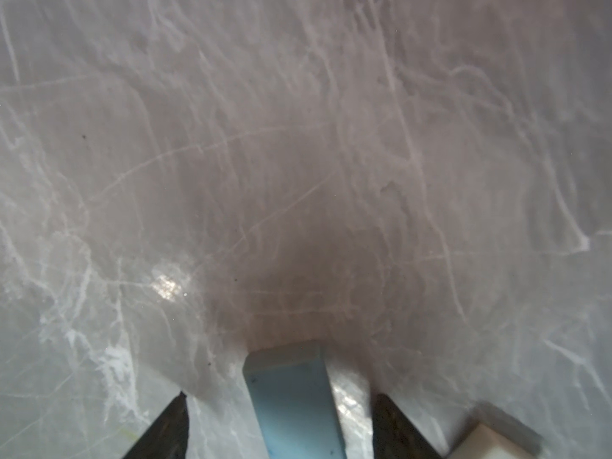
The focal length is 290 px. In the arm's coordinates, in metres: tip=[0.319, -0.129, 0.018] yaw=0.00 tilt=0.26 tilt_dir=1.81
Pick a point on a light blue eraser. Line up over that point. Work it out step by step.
Light blue eraser: pixel (296, 414)
Going straight down, the gripper lands at: (283, 411)
Error right in the image ≈ 0.005 m
Error up in the image ≈ 0.003 m
Image right, in the arm's axes = (cos(yaw), sin(yaw)) = (cos(0.00), sin(0.00)) = (1.000, 0.000)
Image up, in the arm's axes = (-sin(yaw), cos(yaw)) = (0.000, 1.000)
Move = error right × image right + error up × image up = 0.005 × (1.000, 0.000) + 0.003 × (0.000, 1.000) = (0.005, 0.003) m
Goal = tip + move = (0.319, -0.129) + (0.005, 0.003) = (0.324, -0.126) m
Length of the move = √(0.005² + 0.003²) = 0.006 m
Lined up to begin with (within 0.02 m)? 0.006 < 0.02, so yes
